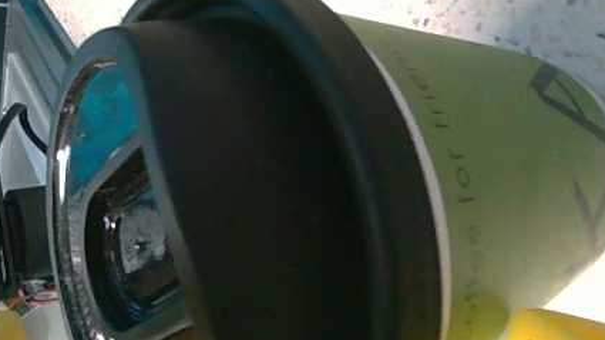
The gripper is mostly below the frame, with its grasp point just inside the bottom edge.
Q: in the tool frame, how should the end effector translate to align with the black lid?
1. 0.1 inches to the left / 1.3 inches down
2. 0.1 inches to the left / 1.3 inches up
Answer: 2. 0.1 inches to the left / 1.3 inches up
